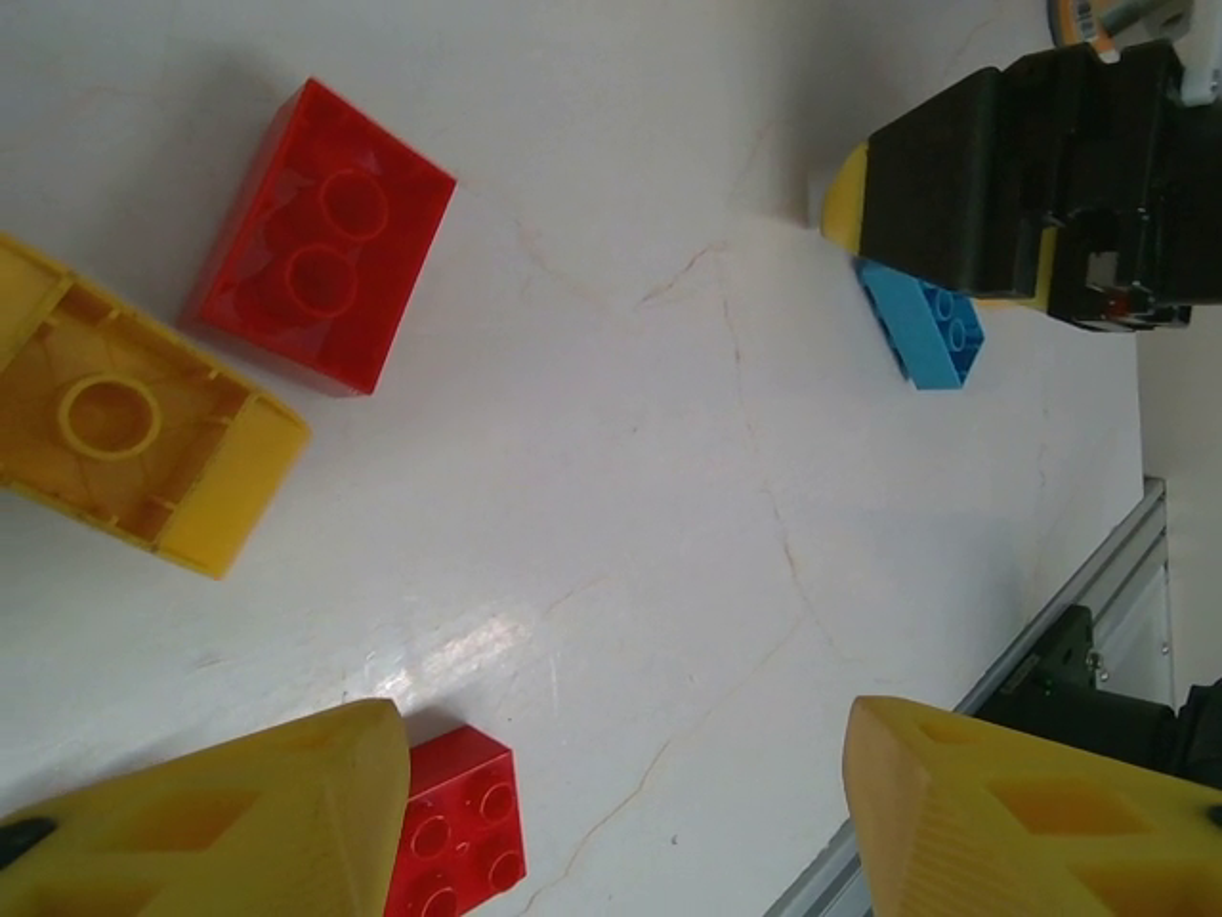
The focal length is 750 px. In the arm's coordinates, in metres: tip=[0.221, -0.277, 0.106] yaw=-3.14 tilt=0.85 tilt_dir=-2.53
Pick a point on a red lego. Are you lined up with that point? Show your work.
Red lego: pixel (321, 234)
Going straight down, the gripper lands at: (336, 624)
Gap right in the image ≈ -0.011 m
Gap up in the image ≈ 0.076 m
Image right, in the arm's axes = (cos(yaw), sin(yaw)) = (cos(-3.14), sin(-3.14)) = (-1.000, -0.002)
Image up, in the arm's axes = (-sin(yaw), cos(yaw)) = (0.002, -1.000)
Move = gap right × image right + gap up × image up = -0.011 × (-1.000, -0.002) + 0.076 × (0.002, -1.000) = (0.011, -0.076) m
Goal = tip + move = (0.221, -0.277) + (0.011, -0.076) = (0.232, -0.353) m
Distance to move = √(0.011² + (-0.076)²) = 0.077 m
Lined up (within 0.02 m)? 0.077 ≥ 0.02, so no
